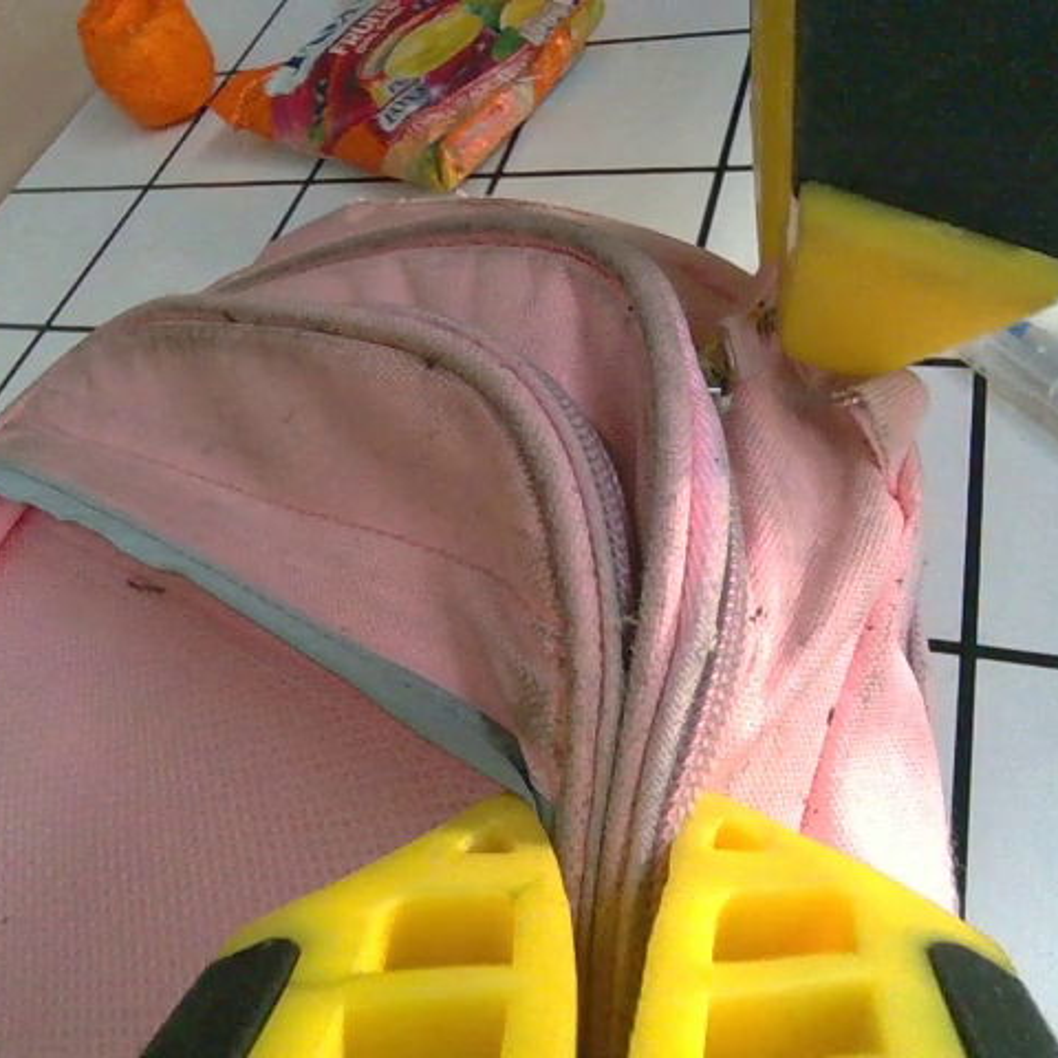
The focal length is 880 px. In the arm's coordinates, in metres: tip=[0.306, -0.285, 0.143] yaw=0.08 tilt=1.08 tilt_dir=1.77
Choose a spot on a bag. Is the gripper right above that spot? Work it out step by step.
Bag: pixel (567, 578)
Going straight down, the gripper lands at: (579, 851)
Gap right in the picture ≈ 0.004 m
Gap up in the picture ≈ 0.023 m
Picture right, in the arm's axes = (cos(yaw), sin(yaw)) = (cos(0.08), sin(0.08)) = (0.997, 0.080)
Picture up, in the arm's axes = (-sin(yaw), cos(yaw)) = (-0.080, 0.997)
Move = gap right × picture right + gap up × picture up = 0.004 × (0.997, 0.080) + 0.023 × (-0.080, 0.997) = (0.002, 0.023) m
Target = tip + move = (0.306, -0.285) + (0.002, 0.023) = (0.308, -0.262) m
Length of the move = √(0.002² + 0.023²) = 0.023 m
Lined up (within 0.02 m)? 0.023 ≥ 0.02, so no
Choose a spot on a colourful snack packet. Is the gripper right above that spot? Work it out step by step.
Colourful snack packet: pixel (406, 89)
Going straight down, the gripper lands at: (579, 851)
Gap right in the picture ≈ -0.095 m
Gap up in the picture ≈ 0.357 m
Picture right, in the arm's axes = (cos(yaw), sin(yaw)) = (cos(0.08), sin(0.08)) = (0.997, 0.080)
Picture up, in the arm's axes = (-sin(yaw), cos(yaw)) = (-0.080, 0.997)
Move = gap right × picture right + gap up × picture up = -0.095 × (0.997, 0.080) + 0.357 × (-0.080, 0.997) = (-0.123, 0.348) m
Target = tip + move = (0.306, -0.285) + (-0.123, 0.348) = (0.183, 0.063) m
Length of the move = √((-0.123)² + 0.348²) = 0.369 m
Lined up (within 0.02 m)? 0.369 ≥ 0.02, so no
